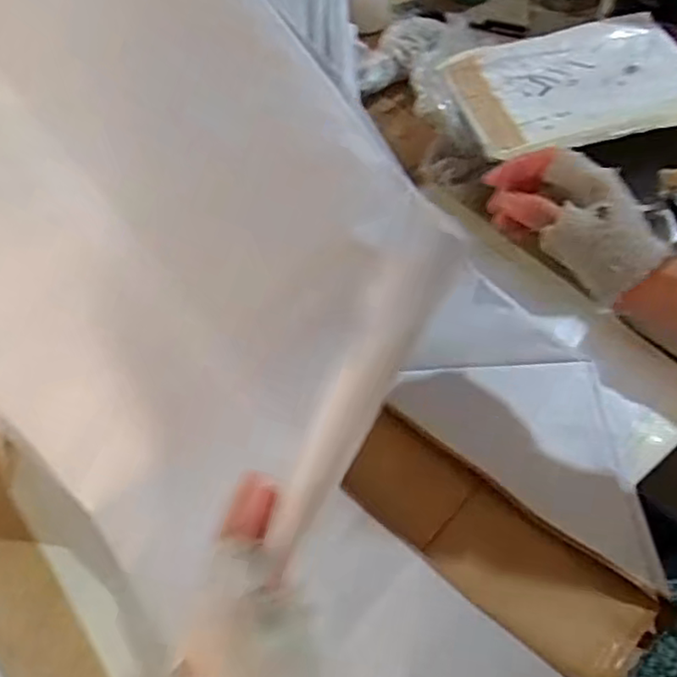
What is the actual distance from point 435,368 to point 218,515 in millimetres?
216

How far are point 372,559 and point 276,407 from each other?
0.144 meters

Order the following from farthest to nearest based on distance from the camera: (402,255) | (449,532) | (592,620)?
1. (402,255)
2. (449,532)
3. (592,620)

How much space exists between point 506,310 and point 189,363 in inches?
10.81

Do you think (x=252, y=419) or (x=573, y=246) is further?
(x=252, y=419)

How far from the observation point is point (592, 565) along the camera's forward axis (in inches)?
17.68

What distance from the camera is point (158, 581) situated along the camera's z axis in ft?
1.614

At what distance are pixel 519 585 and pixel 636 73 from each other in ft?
1.832

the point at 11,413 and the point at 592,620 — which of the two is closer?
the point at 592,620

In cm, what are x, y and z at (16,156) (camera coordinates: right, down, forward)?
(-23.5, -13.2, 48.0)

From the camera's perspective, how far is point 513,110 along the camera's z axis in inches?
26.49

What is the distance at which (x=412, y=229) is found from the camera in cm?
51.8

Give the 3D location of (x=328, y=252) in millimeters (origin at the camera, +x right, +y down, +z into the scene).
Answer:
(-8, -68, 514)

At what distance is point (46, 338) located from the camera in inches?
19.52

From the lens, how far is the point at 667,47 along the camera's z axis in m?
0.720

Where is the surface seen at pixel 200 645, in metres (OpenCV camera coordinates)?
(-0.067, 0.149, 0.309)

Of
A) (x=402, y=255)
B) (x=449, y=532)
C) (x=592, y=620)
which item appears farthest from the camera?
(x=402, y=255)

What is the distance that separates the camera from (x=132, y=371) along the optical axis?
0.506 meters

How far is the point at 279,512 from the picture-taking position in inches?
15.28

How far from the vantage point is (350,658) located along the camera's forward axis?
0.430 metres

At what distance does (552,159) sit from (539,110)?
9.68 inches

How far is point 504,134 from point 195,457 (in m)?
0.432

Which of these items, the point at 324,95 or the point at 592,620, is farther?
the point at 324,95
